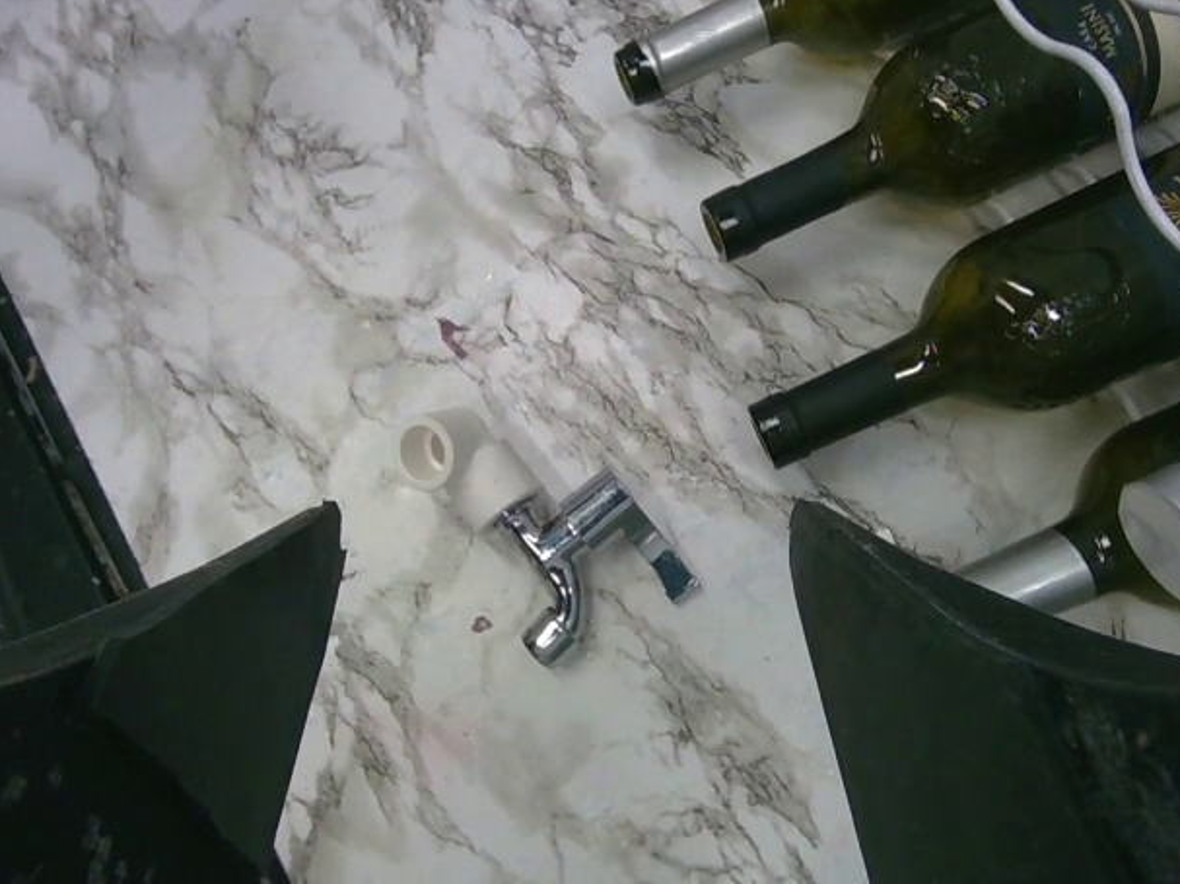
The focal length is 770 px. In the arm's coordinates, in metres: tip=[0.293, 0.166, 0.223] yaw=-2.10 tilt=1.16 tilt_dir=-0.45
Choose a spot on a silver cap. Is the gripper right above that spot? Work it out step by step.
Silver cap: at (1163, 506)
Going straight down, the gripper lands at: (669, 589)
Error right in the picture ≈ 0.128 m
Error up in the picture ≈ 0.004 m
Picture right, in the arm's axes = (cos(yaw), sin(yaw)) = (cos(-2.10), sin(-2.10)) = (-0.505, -0.863)
Picture up, in the arm's axes = (-sin(yaw), cos(yaw)) = (0.863, -0.505)
Move = error right * picture right + error up * picture up = 0.128 * (-0.505, -0.863) + 0.004 * (0.863, -0.505) = (-0.061, -0.112) m
New position = tip + move = (0.293, 0.166) + (-0.061, -0.112) = (0.232, 0.054) m
Distance to move = sqrt((-0.061)^2 + (-0.112)^2) = 0.128 m
Lined up (within 0.02 m)? 0.128 >= 0.02, so no
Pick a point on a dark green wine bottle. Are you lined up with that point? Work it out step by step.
Dark green wine bottle: at (1081, 558)
Going straight down, the gripper lands at: (669, 589)
Error right in the picture ≈ 0.151 m
Error up in the picture ≈ 0.003 m
Picture right, in the arm's axes = (cos(yaw), sin(yaw)) = (cos(-2.10), sin(-2.10)) = (-0.505, -0.863)
Picture up, in the arm's axes = (-sin(yaw), cos(yaw)) = (0.863, -0.505)
Move = error right * picture right + error up * picture up = 0.151 * (-0.505, -0.863) + 0.003 * (0.863, -0.505) = (-0.074, -0.132) m
New position = tip + move = (0.293, 0.166) + (-0.074, -0.132) = (0.219, 0.034) m
Distance to move = sqrt((-0.074)^2 + (-0.132)^2) = 0.151 m
Lined up (within 0.02 m)? 0.151 >= 0.02, so no
